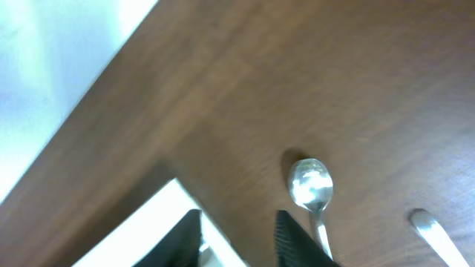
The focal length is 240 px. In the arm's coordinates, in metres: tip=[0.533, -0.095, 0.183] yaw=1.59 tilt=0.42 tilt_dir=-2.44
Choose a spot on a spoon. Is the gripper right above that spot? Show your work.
Spoon: pixel (431, 231)
Where the gripper would land: (281, 147)
Error right in the picture ≈ 0.153 m
Error up in the picture ≈ -0.079 m
Picture right, in the arm's axes = (cos(yaw), sin(yaw)) = (cos(1.59), sin(1.59)) = (-0.019, 1.000)
Picture up, in the arm's axes = (-sin(yaw), cos(yaw)) = (-1.000, -0.019)
Move = error right · picture right + error up · picture up = 0.153 · (-0.019, 1.000) + (-0.079) · (-1.000, -0.019) = (0.076, 0.155) m
New position = tip + move = (0.533, -0.095) + (0.076, 0.155) = (0.609, 0.060) m
Distance to move = √(0.076² + 0.155²) = 0.173 m
Lined up (within 0.02 m)? 0.173 ≥ 0.02, so no
